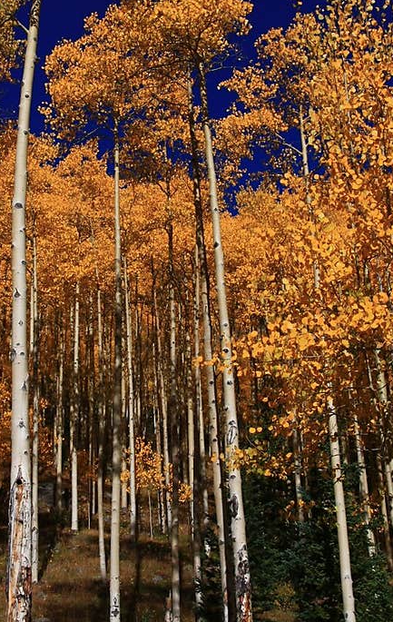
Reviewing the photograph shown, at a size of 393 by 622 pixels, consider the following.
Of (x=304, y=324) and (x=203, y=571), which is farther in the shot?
(x=203, y=571)

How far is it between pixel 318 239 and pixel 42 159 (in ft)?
52.9

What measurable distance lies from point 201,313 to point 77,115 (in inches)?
246

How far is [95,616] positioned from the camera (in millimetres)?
20307

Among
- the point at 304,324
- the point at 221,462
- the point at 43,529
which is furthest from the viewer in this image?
the point at 43,529

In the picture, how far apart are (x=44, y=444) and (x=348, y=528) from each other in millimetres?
16364

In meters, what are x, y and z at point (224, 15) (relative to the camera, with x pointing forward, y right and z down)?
(13.09, 0.55, -5.72)

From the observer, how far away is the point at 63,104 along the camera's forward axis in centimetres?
1628

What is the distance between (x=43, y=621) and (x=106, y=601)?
2.45m

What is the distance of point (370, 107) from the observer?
8708 mm

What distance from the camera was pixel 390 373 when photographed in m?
8.48

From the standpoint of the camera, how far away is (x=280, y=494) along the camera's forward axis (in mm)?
20553

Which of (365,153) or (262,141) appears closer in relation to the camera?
(365,153)

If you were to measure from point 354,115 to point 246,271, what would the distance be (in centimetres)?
1384

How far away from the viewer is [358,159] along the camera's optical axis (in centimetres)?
880

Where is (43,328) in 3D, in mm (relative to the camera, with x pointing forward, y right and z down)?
(34816, -7729, 819)

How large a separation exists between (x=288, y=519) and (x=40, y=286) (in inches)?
506

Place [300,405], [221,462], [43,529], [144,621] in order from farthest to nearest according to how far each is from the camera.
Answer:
1. [43,529]
2. [144,621]
3. [221,462]
4. [300,405]

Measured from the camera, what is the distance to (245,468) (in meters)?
17.4

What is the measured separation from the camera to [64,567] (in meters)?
23.9

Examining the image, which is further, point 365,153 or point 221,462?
point 221,462

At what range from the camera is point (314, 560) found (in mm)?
15876

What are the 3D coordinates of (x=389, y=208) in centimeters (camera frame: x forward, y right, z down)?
(830, 228, -123)
